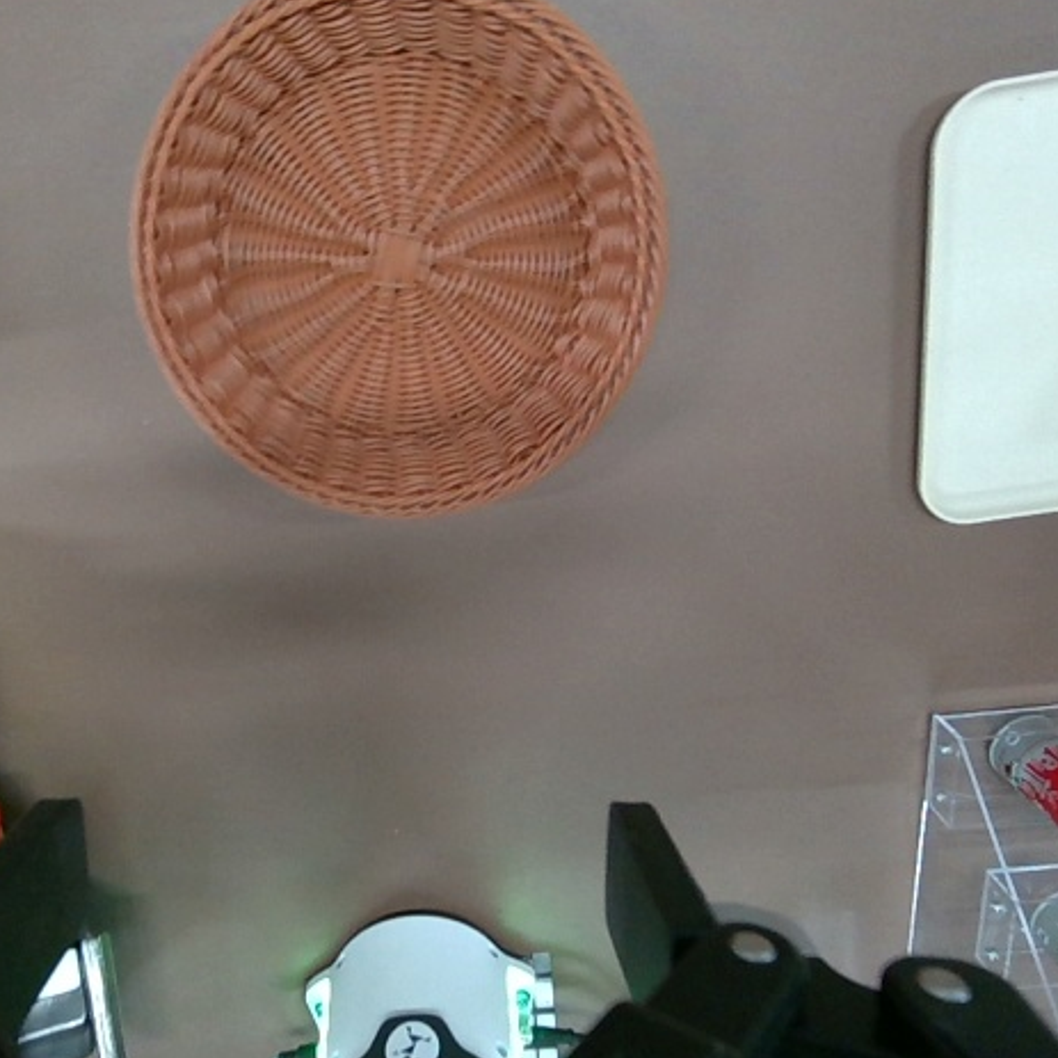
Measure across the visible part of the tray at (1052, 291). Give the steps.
Real size ≈ 26.5 cm
Opposite edges: (1030, 76), (1030, 515)
Apparent size = 515 − 76 = 439 px
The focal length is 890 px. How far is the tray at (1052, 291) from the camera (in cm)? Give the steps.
Depth = focal length × real size / apparent size = 890 × 26.5 / 439 = 53.7 cm
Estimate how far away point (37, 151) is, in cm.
51.8
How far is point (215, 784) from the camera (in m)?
0.67
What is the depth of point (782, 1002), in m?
0.10
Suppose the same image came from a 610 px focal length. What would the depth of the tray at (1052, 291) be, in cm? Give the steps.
Depth = focal length × real size / apparent size = 610 × 26.5 / 439 = 36.8 cm
